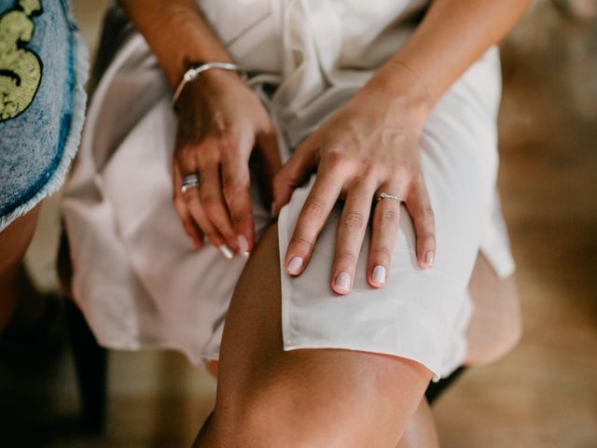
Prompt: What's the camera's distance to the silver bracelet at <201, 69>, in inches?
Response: 27.8 in.

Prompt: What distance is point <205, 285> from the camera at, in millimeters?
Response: 676 mm.

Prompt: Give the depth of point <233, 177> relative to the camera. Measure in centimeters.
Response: 65.4 cm.

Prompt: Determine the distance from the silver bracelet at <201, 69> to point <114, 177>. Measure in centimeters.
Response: 11.5 cm.

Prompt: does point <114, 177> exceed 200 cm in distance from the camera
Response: Nope.

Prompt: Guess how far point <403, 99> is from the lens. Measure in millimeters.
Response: 679 mm.

